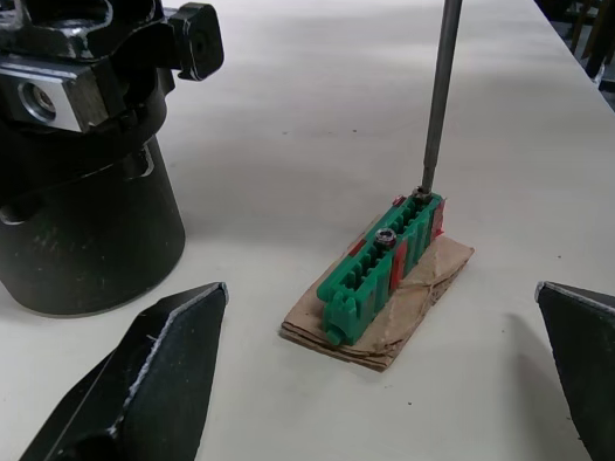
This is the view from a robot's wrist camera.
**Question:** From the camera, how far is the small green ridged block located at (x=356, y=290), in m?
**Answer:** roughly 0.101m

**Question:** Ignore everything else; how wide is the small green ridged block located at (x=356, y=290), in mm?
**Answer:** roughly 13mm

